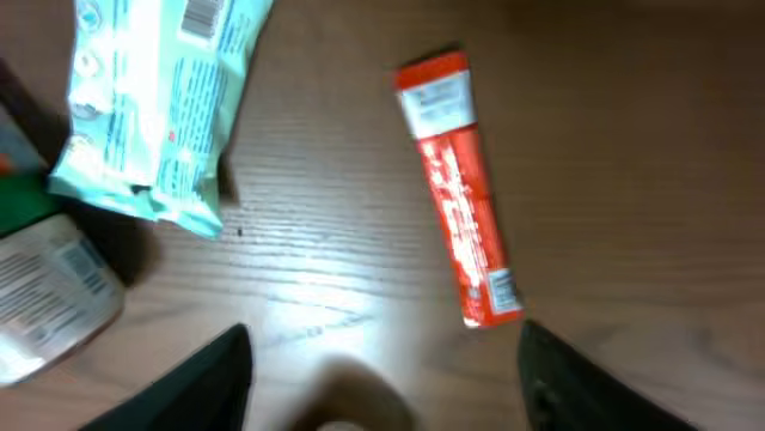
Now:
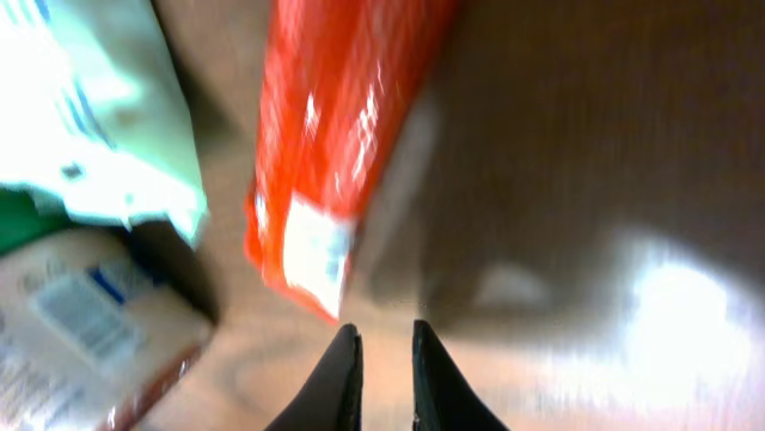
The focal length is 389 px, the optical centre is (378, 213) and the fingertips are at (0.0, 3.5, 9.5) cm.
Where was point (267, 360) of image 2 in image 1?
[150, 322]
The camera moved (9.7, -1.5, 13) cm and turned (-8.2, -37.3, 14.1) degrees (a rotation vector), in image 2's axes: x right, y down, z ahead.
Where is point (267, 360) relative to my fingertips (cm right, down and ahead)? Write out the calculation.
Same point in image 1: (150, 322)
Lens distortion: small
Corrected for the turn = (150, 322) rotated by (8.2, 37.3, -14.1) degrees = (447, 269)
Shift in x = 447 − 267 = 180 px
Pixels from centre = 447 − 378 = 69 px
Depth = (focal length × move right − pixels from centre × move ahead) ÷ shift = (389 × 9.7 − 69 × 13) ÷ 180 = (3773.3 − 897) ÷ 180 = 2876.3 ÷ 180 = 16.0 cm
Right of the camera = (x − centre x) × depth ÷ focal length = (267 − 378) × 16.0 ÷ 389 = -4.6 cm
Down from the camera = (y − centre y) × depth ÷ focal length = (360 − 213) × 16.0 ÷ 389 = 6.0 cm
Offset = (right, down, depth) − fingertips = (-4.6, 6.0, 16.0) − (0.0, 3.5, 9.5) = (-4.6, 2.5, 6.5) cm
Between the fingers? no
